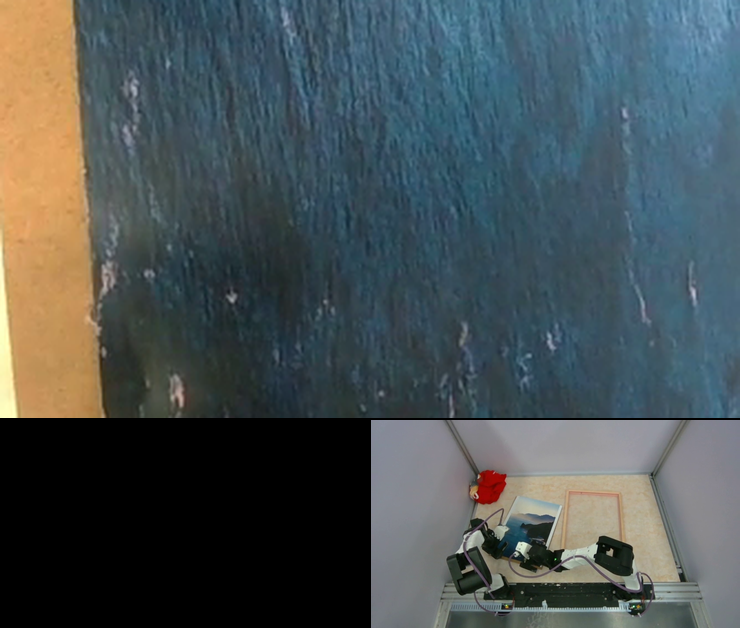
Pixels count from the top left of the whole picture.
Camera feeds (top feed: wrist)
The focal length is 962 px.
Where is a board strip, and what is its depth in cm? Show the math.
Location: (28, 229)
Opposite edges: (6, 321), (95, 314)
Apparent span = √((95 − 6)² + (321 − 314)²) = 89 px
Real span ≈ 1.4 cm
Distance = focal length × real span ÷ apparent span = 962 × 1.4 ÷ 89 = 15.1 cm
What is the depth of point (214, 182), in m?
0.163
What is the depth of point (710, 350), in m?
0.181
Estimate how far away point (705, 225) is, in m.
0.183
